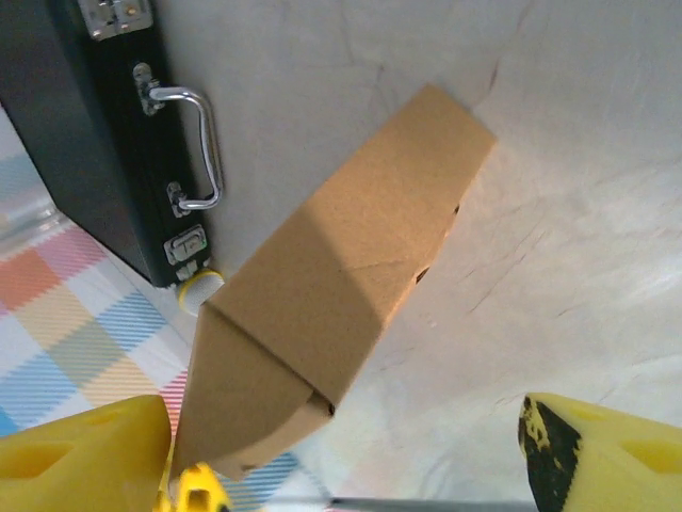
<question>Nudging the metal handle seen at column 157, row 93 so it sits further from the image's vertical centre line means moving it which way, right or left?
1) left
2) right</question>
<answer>1) left</answer>
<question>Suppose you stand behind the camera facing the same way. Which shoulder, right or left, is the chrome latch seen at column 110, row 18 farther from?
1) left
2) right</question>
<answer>2) right</answer>
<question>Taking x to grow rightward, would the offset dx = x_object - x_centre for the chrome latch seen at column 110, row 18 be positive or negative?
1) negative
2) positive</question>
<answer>1) negative</answer>
